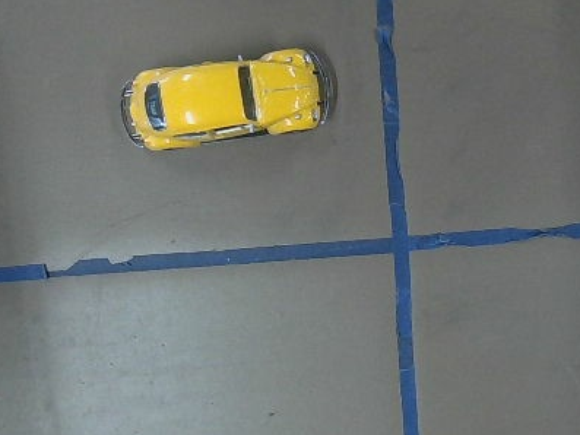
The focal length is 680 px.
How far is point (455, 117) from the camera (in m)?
0.42
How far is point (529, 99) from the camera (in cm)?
42.2
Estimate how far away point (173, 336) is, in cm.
45.4
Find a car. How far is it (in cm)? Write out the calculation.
Location: (281, 91)
Opposite edges: (222, 61), (234, 138)
Span in pixels = √((234 - 222)² + (138 - 61)²) = 78 px
Actual span ≈ 4.4 cm
Distance = focal length × actual span / span in pixels = 680 × 4.4 / 78 = 38.4 cm
